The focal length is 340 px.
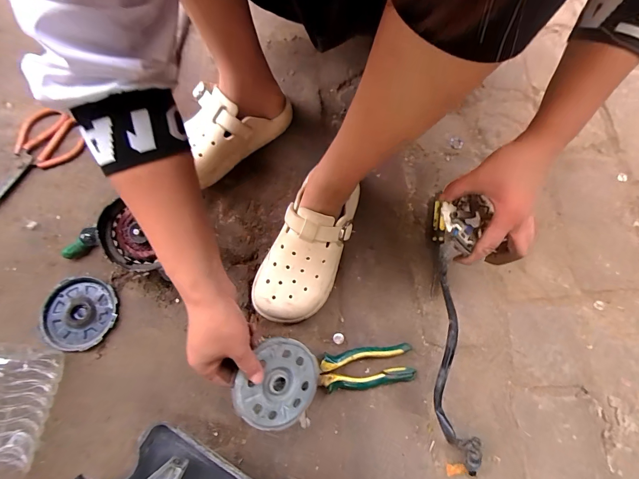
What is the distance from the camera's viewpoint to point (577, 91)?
12.79 inches

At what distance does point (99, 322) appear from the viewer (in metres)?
0.495

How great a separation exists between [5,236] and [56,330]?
182mm

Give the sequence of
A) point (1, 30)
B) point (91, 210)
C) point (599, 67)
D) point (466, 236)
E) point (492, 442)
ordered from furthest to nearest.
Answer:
point (1, 30) → point (91, 210) → point (492, 442) → point (466, 236) → point (599, 67)

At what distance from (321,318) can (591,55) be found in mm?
425

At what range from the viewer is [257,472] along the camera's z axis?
44.7cm

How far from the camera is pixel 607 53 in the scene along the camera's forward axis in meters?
0.308

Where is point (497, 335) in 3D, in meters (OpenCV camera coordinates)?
(0.262, 0.142, 0.498)

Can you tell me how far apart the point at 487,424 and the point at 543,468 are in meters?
0.087

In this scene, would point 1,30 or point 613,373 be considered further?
point 1,30

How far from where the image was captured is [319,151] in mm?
573

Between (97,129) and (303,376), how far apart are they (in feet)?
1.085

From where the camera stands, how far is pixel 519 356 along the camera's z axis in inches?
19.17

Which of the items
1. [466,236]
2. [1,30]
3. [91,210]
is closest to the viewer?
[466,236]

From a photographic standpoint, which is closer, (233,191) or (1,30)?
(233,191)

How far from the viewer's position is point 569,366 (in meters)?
0.484

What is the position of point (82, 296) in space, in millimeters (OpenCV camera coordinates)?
(-351, 84, 499)

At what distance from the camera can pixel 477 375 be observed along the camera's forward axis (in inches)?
18.99

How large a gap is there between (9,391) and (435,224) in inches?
23.74

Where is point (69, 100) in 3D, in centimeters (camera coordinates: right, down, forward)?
(-17.9, -10.0, 24.2)

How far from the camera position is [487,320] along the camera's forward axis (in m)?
0.504

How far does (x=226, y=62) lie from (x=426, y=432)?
568 millimetres

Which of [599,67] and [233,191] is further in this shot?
[233,191]
